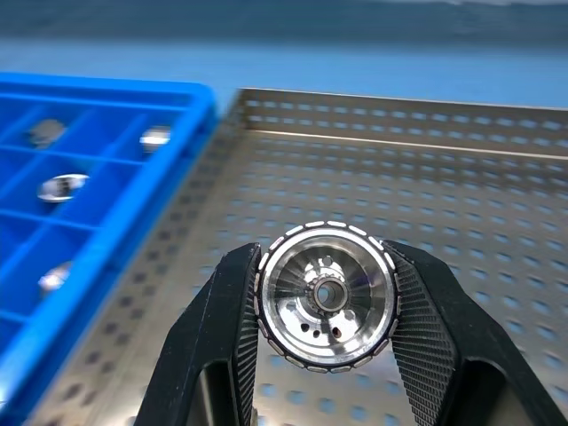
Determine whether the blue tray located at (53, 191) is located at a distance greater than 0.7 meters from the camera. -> no
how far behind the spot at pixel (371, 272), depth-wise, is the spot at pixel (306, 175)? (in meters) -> 0.221 meters
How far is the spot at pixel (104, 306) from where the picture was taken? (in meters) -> 0.226 meters
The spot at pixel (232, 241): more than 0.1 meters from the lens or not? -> yes
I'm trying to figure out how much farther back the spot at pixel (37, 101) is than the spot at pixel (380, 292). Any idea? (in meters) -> 0.251 meters
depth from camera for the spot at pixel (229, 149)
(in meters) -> 0.326 meters
